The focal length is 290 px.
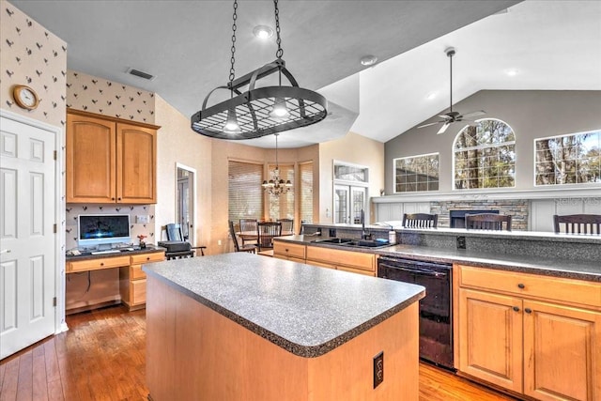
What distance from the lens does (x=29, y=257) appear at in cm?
265

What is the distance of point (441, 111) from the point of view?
26.7 ft

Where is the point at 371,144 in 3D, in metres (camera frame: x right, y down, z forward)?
(2.09, -1.66, 8.62)

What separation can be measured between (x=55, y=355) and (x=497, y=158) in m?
8.75

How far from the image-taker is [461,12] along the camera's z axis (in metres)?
2.33

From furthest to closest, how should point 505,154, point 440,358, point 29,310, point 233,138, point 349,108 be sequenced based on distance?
point 505,154, point 349,108, point 29,310, point 440,358, point 233,138

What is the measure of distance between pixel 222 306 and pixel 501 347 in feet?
6.13

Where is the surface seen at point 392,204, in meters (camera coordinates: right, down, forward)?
(2.65, 0.11, 8.47)

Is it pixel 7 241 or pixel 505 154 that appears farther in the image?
pixel 505 154

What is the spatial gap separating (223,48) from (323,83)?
4.35 ft

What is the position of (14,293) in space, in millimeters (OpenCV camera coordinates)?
(-2466, 802, 2525)

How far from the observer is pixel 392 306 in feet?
3.72

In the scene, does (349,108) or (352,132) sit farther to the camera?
(352,132)

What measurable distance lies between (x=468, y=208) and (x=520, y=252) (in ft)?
18.5

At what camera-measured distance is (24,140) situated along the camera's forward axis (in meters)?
2.59

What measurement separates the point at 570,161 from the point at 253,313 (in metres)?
7.95

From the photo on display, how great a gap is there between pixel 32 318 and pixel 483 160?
882cm

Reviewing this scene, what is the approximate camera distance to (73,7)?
2369mm

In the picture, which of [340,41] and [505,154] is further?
[505,154]

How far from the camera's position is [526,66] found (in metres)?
5.48

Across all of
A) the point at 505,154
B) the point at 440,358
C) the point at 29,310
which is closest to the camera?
the point at 440,358

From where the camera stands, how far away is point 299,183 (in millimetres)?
7527

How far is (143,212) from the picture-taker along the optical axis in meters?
4.02
